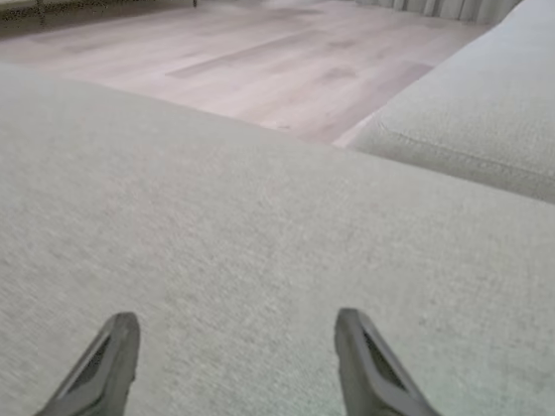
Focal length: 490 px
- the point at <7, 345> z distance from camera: 0.14 meters
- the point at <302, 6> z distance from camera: 3.25 meters
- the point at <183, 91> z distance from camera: 1.62 meters
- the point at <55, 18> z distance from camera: 2.43 meters
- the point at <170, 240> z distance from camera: 0.19 meters
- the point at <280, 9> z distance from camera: 3.13 meters
